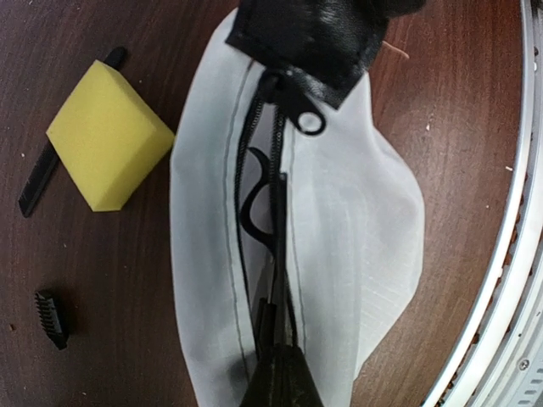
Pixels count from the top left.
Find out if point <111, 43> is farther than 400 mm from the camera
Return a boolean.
false
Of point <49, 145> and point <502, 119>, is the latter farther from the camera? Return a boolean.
false
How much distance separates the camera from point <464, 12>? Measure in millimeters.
148 mm
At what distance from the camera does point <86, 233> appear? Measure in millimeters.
194 mm
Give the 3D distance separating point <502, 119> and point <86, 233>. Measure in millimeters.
325 mm
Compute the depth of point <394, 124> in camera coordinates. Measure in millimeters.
162 mm
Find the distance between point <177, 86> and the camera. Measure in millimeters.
178 mm
